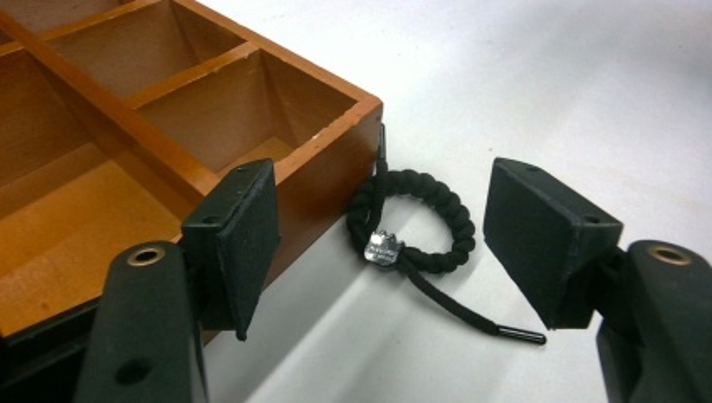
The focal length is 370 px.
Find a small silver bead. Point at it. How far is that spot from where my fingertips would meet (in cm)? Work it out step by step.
Where the fingertips would meet: pixel (388, 208), depth ~ 11.2 cm
Small silver bead: pixel (383, 247), depth ~ 13.9 cm
Forward = object depth - fingertip depth = 13.9 - 11.2 = 2.7 cm
Right of the fingertips ~ 0.1 cm
Down from the fingertips ~ 1.5 cm
Distance = sqrt(forward**2 + right**2 + down**2) = sqrt(2.7**2 + 0.1**2 + 1.5**2) = 3.1 cm
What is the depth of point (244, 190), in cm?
7.8
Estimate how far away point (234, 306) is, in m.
0.069
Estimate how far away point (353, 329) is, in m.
0.130
